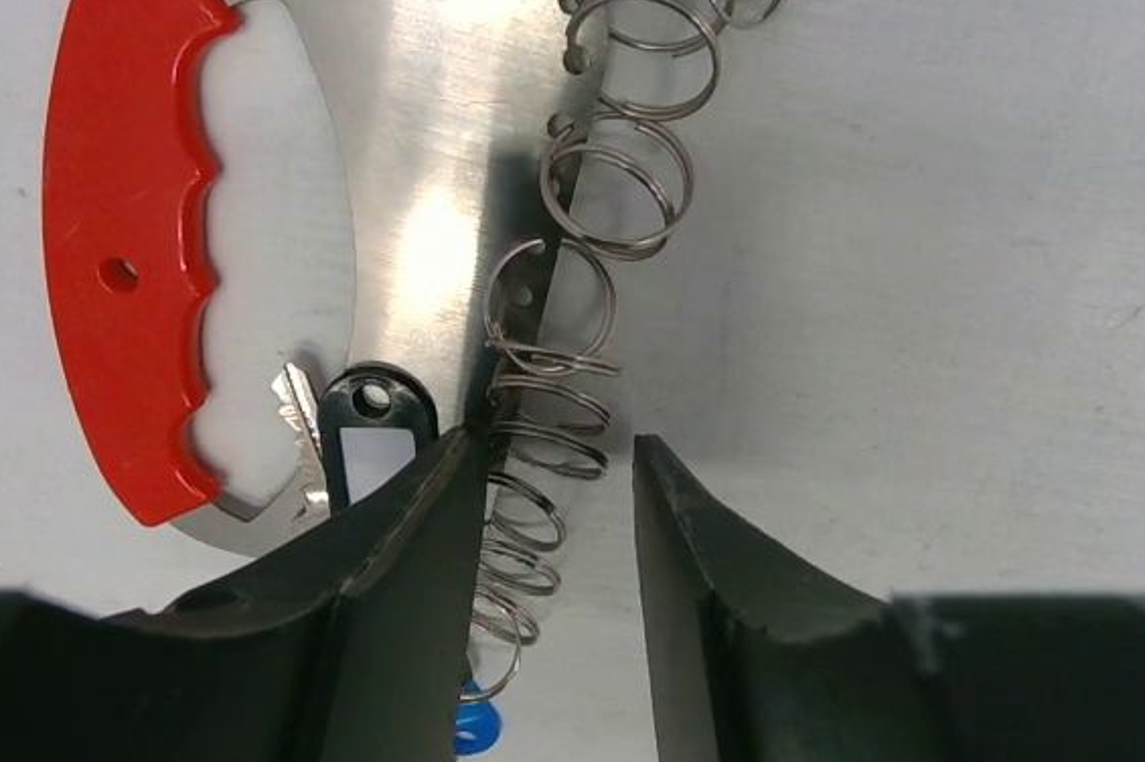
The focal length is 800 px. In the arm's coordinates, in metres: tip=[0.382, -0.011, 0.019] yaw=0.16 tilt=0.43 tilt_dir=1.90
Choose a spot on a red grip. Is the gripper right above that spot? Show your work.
Red grip: pixel (132, 165)
Where the gripper would land: (559, 426)
Offset right in the image: about -0.073 m
Offset up in the image: about 0.051 m
Image right, in the arm's axes = (cos(yaw), sin(yaw)) = (cos(0.16), sin(0.16)) = (0.987, 0.159)
Image up, in the arm's axes = (-sin(yaw), cos(yaw)) = (-0.159, 0.987)
Move = offset right * image right + offset up * image up = -0.073 * (0.987, 0.159) + 0.051 * (-0.159, 0.987) = (-0.080, 0.039) m
Goal = tip + move = (0.382, -0.011) + (-0.080, 0.039) = (0.302, 0.028) m
Length of the move = sqrt((-0.080)^2 + 0.039^2) = 0.089 m
Lined up (within 0.02 m)? 0.089 >= 0.02, so no
